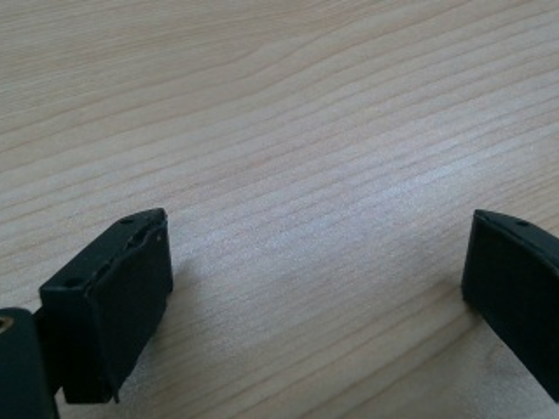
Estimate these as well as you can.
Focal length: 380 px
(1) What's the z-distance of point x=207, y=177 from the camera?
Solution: roughly 12.0 cm
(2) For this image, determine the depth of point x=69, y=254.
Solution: roughly 10.7 cm
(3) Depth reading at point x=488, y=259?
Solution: roughly 8.1 cm
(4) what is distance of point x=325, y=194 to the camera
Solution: roughly 11.6 cm
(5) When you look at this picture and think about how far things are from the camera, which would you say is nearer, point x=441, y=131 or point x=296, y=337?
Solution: point x=296, y=337
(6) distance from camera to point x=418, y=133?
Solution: roughly 12.8 cm
